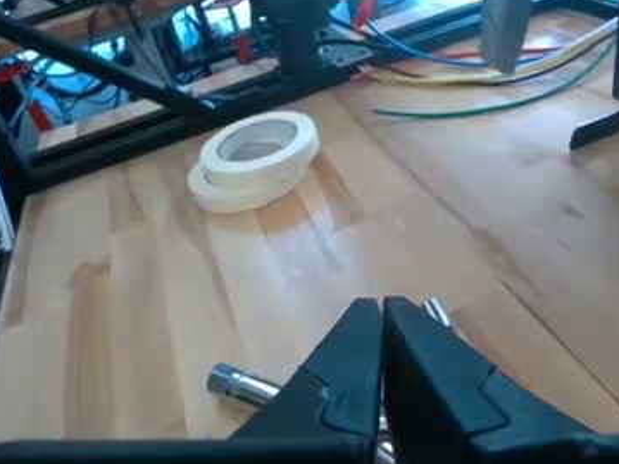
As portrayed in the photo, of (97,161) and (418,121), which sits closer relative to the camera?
(418,121)

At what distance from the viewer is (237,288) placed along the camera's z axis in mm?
440

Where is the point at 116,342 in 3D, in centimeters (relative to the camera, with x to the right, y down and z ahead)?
(-14.2, 8.1, 42.6)

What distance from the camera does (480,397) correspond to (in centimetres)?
6.6

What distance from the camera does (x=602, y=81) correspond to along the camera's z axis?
0.554 m

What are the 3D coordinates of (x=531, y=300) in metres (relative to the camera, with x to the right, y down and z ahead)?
(0.145, 0.045, 0.356)

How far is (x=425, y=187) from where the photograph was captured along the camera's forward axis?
486 mm

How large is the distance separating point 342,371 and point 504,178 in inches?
16.88

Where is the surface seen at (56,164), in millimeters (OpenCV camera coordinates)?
(-295, -79, 674)

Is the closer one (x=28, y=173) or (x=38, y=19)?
(x=28, y=173)

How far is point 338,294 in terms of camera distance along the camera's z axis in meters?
0.406

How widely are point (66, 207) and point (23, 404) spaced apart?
27.1cm

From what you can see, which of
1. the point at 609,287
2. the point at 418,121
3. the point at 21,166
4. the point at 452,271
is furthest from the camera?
the point at 21,166

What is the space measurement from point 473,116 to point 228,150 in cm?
25.1

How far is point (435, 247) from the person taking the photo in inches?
16.50

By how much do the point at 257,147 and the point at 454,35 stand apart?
0.332 meters

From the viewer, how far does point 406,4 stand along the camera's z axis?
831mm

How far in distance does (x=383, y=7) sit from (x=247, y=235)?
0.498 metres

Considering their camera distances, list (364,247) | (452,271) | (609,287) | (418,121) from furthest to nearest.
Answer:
(418,121), (364,247), (452,271), (609,287)

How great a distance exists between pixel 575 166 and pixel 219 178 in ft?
1.026

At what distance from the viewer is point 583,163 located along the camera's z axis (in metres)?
0.456

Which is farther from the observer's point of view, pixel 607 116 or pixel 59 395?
pixel 607 116

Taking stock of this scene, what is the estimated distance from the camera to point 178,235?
20.47 inches
